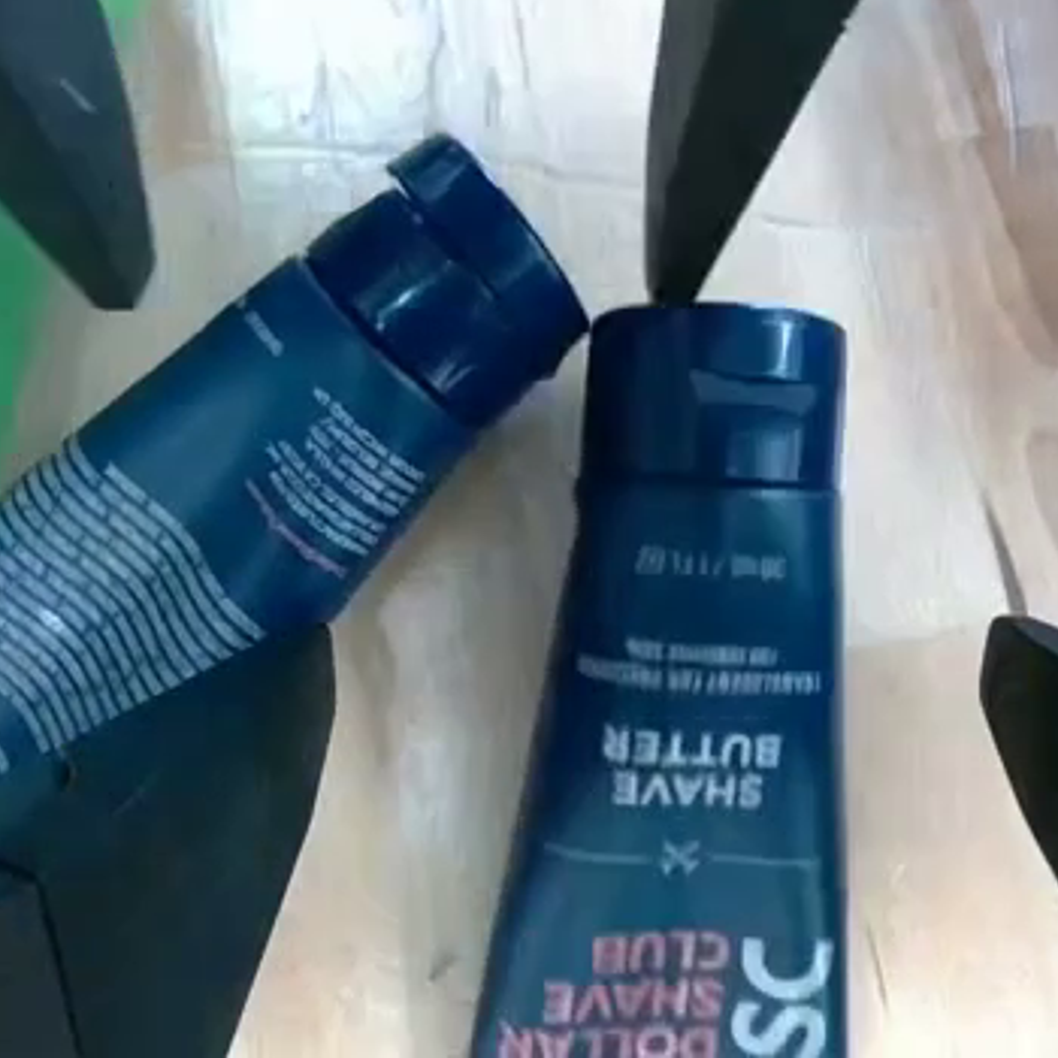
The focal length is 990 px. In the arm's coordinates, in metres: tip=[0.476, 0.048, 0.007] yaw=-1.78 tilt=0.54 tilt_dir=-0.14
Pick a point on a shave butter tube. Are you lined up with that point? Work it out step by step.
Shave butter tube: pixel (666, 723)
Where the gripper would land: (682, 677)
Offset right in the image: about -0.002 m
Offset up in the image: about -0.005 m
Image right, in the arm's axes = (cos(yaw), sin(yaw)) = (cos(-1.78), sin(-1.78)) = (-0.208, -0.978)
Image up, in the arm's axes = (-sin(yaw), cos(yaw)) = (0.978, -0.208)
Move = offset right * image right + offset up * image up = -0.002 * (-0.208, -0.978) + (-0.005) * (0.978, -0.208) = (-0.004, 0.003) m
Target = tip + move = (0.476, 0.048) + (-0.004, 0.003) = (0.472, 0.051) m
Distance to move = sqrt((-0.004)^2 + 0.003^2) = 0.005 m
Lined up (within 0.02 m)? 0.005 < 0.02, so yes
